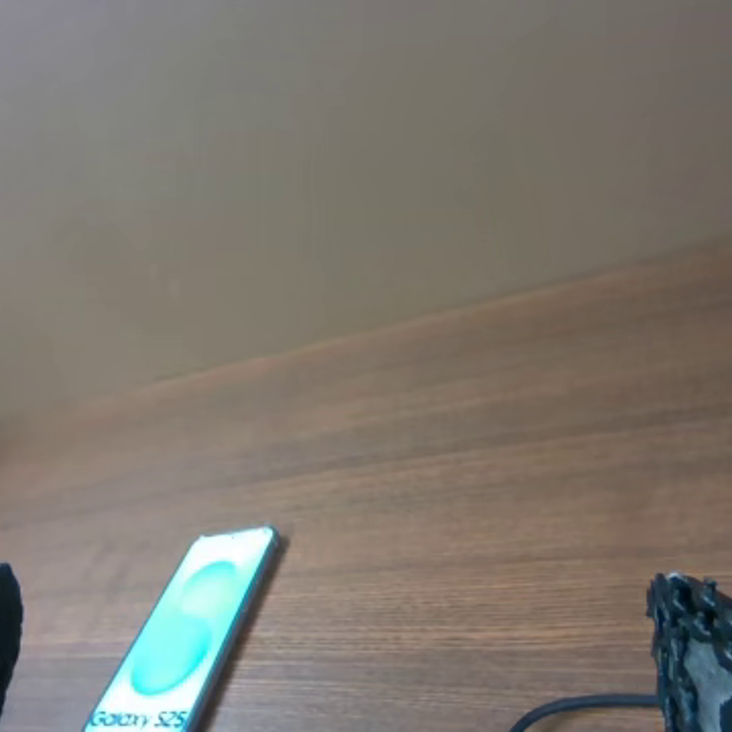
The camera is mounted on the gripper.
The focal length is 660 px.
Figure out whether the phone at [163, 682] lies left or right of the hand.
For the phone at [163, 682], it's left.
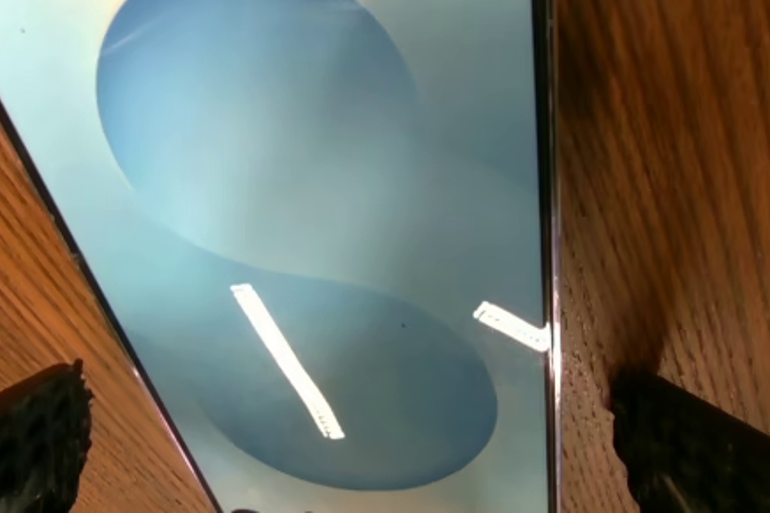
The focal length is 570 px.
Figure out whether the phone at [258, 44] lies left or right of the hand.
For the phone at [258, 44], it's left.
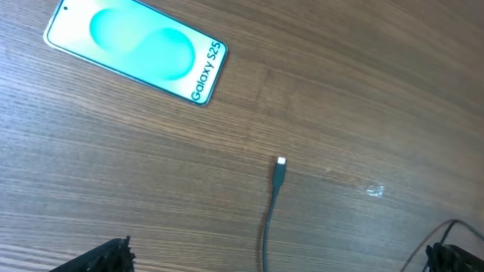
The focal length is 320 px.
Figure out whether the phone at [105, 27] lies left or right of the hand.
For the phone at [105, 27], it's left.
